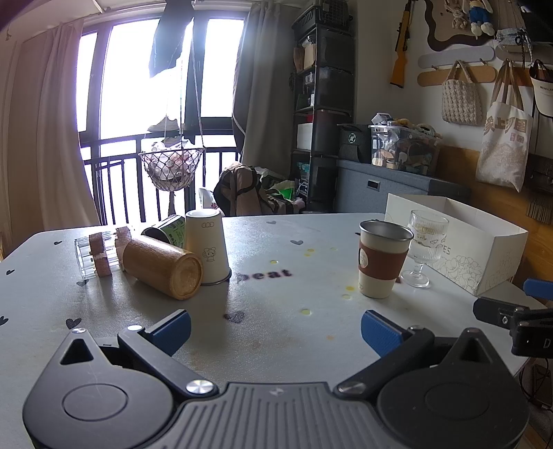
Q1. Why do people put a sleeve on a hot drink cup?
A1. A sleeve insulates the cup so it doesn't burn the hand holding it.

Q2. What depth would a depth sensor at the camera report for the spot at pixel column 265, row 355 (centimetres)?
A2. approx. 26.2 centimetres

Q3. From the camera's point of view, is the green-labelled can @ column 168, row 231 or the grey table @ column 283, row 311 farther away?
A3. the green-labelled can

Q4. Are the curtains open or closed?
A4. Open

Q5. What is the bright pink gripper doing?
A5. The gripper is black, not pink, and it isn't holding anything.

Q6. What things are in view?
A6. There are cups, a stemmed glass, a green can, a white box, hanging bags, curtains, shelves and a black gripper around a pale table.

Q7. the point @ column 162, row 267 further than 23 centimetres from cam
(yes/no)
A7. yes

